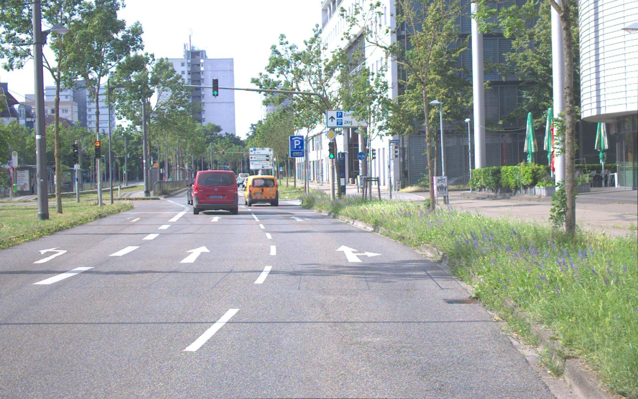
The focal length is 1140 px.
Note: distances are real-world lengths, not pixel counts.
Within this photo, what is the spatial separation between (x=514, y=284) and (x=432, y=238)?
10.5 meters

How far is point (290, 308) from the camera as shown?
12501mm

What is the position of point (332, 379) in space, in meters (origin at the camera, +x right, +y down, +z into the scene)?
(0.11, 1.32, 8.20)

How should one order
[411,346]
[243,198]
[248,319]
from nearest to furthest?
1. [411,346]
2. [248,319]
3. [243,198]

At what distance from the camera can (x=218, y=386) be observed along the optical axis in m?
7.98

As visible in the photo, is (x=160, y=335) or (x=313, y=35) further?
(x=313, y=35)

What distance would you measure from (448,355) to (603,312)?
1.33 m

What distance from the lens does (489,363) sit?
8920 millimetres

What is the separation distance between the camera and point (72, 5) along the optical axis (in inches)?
1710

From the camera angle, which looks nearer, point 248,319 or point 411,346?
point 411,346

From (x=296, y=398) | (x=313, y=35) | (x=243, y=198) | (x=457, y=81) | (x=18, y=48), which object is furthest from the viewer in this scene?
(x=457, y=81)

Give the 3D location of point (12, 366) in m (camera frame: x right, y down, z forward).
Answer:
(-2.36, 1.32, 8.83)

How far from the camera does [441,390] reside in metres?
7.80

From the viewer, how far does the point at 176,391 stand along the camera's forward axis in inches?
303

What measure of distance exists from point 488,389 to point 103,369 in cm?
288

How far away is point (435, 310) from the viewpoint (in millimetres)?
12374

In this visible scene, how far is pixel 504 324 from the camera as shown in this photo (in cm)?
1126

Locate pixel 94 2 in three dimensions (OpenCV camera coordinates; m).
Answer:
(-8.73, -7.51, 44.67)

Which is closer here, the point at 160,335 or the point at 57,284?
the point at 160,335

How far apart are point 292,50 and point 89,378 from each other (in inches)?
1949

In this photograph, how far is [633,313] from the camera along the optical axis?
8775mm

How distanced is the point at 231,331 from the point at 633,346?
164 inches

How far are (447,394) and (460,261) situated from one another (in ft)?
35.5
